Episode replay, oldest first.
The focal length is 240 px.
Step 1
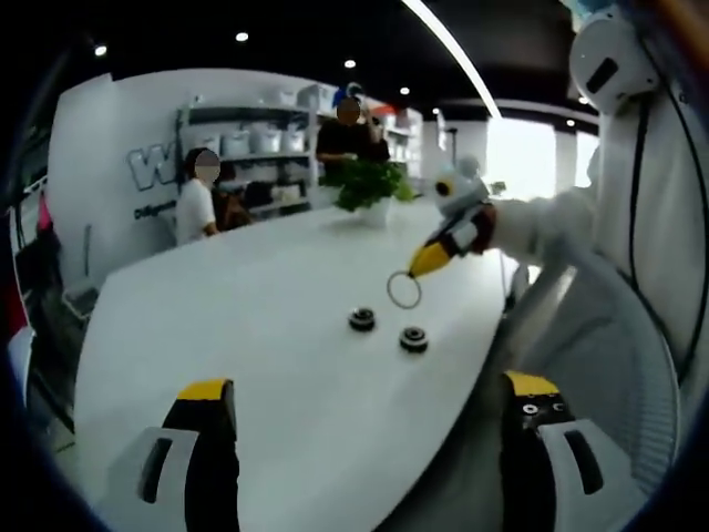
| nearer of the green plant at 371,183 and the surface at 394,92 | The green plant at 371,183. |
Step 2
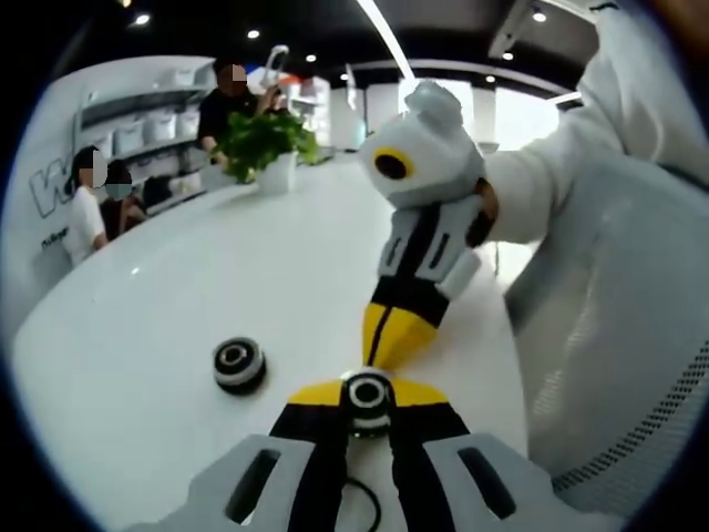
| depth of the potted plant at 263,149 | 0.59 meters. |
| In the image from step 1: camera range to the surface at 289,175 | 2.82 meters. |
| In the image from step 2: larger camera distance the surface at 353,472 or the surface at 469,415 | The surface at 469,415. |
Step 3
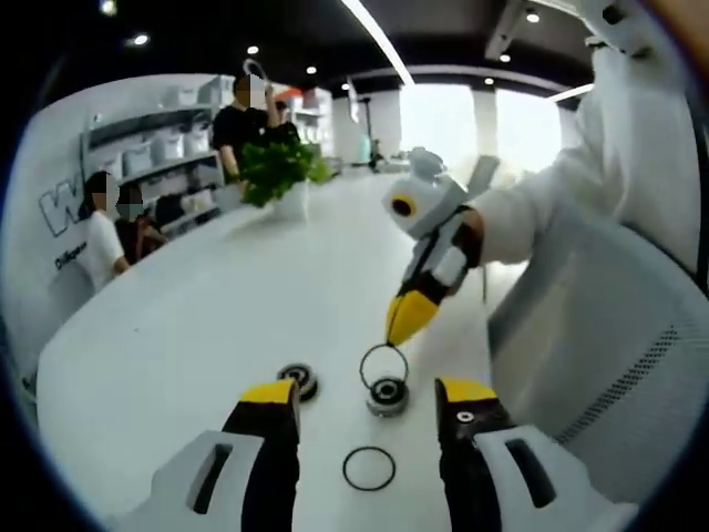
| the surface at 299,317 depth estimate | 0.33 meters. |
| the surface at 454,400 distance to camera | 0.08 meters. |
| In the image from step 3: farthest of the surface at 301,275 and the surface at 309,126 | The surface at 309,126. |
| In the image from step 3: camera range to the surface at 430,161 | 0.21 meters. |
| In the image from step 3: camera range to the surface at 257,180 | 0.68 meters. |
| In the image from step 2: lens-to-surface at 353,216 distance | 0.44 meters. |
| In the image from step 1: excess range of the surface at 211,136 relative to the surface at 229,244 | 0.65 meters. |
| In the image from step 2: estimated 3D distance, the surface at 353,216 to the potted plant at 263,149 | 0.41 meters. |
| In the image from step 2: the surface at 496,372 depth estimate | 0.14 meters. |
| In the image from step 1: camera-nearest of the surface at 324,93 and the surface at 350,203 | The surface at 350,203. |
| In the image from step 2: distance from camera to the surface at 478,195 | 0.14 meters. |
